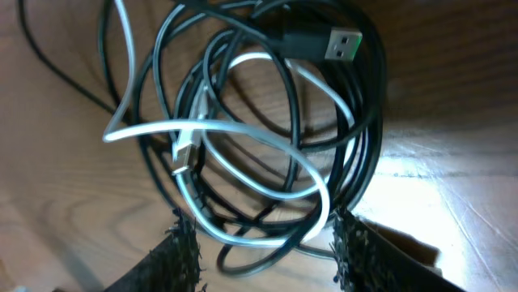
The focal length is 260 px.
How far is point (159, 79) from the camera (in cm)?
16.0
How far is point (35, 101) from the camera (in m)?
0.284
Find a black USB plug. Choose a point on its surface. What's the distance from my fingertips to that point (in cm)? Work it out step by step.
Where the fingertips would meet: at (256, 241), depth ≈ 9.5 cm
Black USB plug: at (317, 43), depth ≈ 10.2 cm
Ahead = object depth - fingertip depth = 10.2 - 9.5 = 0.7 cm
Right of the fingertips ≈ 2.4 cm
Down from the fingertips ≈ -7.4 cm
Total distance = √(ahead² + right² + down²) = √(0.7² + 2.4² + (-7.4)²) = 7.8 cm
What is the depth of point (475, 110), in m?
0.099
